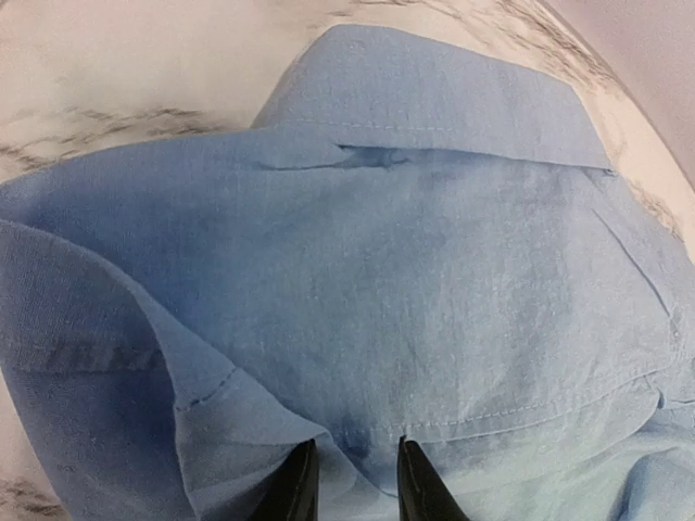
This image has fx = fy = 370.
more distant of pixel x=583, y=49 / pixel x=142, y=124: Pixel x=583, y=49
straight-line distance pixel x=280, y=332 to pixel x=583, y=49: 0.239m
pixel x=121, y=499 observed depth: 0.088m
pixel x=280, y=332 distance to camera: 0.112m
pixel x=521, y=101 depth from viewpoint: 0.151m
